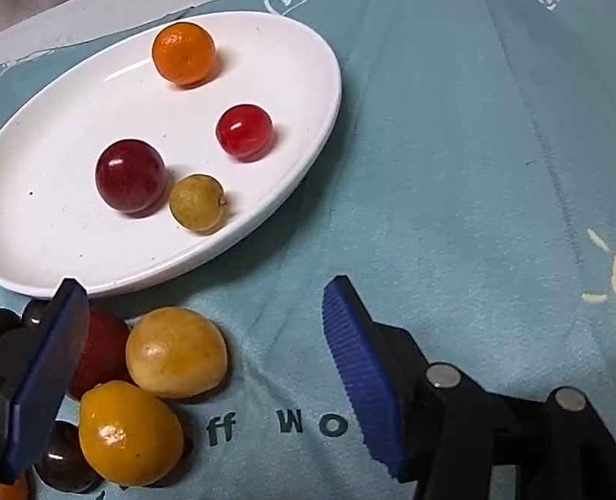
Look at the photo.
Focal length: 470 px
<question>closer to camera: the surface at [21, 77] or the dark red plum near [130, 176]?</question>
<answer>the dark red plum near [130, 176]</answer>
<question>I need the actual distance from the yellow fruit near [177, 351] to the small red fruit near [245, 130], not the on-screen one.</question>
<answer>126mm</answer>
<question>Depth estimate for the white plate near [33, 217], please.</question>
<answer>261mm</answer>
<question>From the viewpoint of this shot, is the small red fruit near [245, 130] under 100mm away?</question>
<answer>no</answer>
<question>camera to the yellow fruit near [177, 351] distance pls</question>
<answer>163mm</answer>
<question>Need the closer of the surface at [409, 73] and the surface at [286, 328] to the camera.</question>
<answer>the surface at [286, 328]</answer>
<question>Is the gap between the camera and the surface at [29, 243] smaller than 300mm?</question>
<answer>yes</answer>
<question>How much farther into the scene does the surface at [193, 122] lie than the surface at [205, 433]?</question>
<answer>119mm</answer>
